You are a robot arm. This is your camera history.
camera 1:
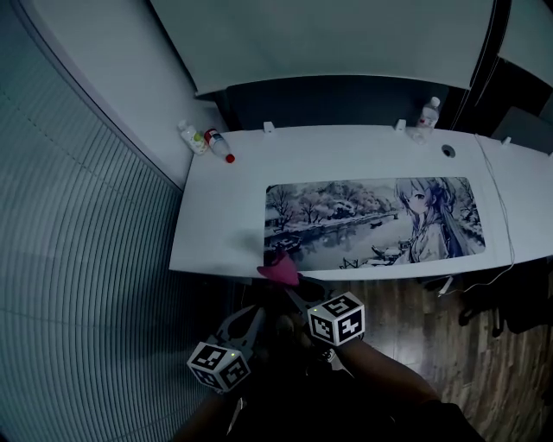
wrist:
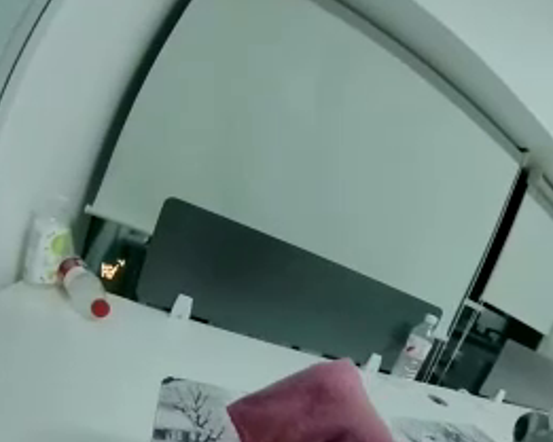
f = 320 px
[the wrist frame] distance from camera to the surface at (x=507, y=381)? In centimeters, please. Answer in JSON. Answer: {"answer_cm": 91.5}
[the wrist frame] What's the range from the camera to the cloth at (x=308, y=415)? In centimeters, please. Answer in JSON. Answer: {"answer_cm": 15.1}
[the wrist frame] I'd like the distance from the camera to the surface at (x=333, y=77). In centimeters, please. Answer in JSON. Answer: {"answer_cm": 94.1}
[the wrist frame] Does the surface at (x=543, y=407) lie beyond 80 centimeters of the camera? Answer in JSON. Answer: {"answer": true}
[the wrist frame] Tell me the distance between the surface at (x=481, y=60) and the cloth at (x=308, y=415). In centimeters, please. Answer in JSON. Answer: {"answer_cm": 115.7}
